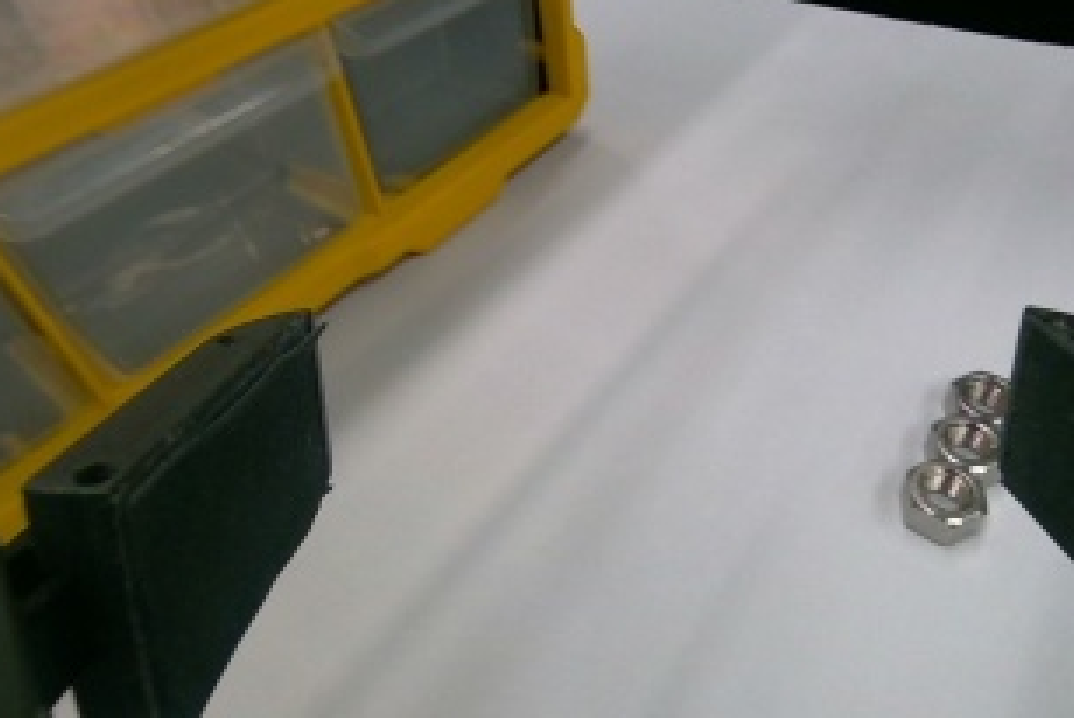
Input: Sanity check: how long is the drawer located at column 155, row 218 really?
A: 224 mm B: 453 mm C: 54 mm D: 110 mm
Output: D
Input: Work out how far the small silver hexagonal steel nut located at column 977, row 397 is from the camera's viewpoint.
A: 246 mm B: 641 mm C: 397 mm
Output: A
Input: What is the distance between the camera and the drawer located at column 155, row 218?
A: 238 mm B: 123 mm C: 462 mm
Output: A
